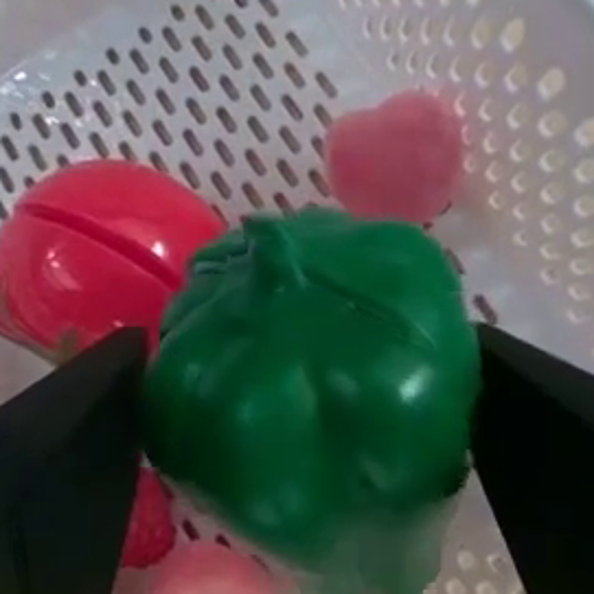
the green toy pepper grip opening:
39 mm.
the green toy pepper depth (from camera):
80 mm.
